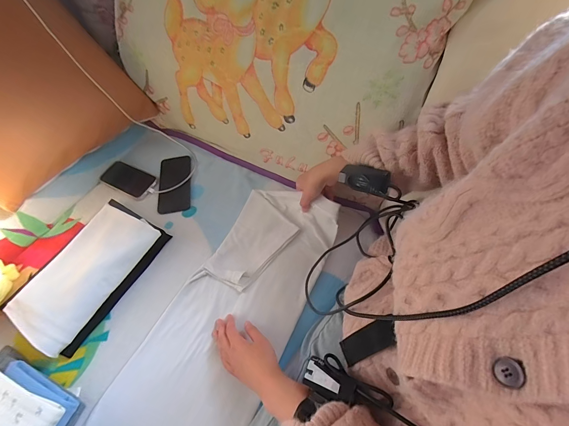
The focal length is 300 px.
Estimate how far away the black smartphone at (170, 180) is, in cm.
73.7
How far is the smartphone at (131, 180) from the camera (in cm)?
74.6
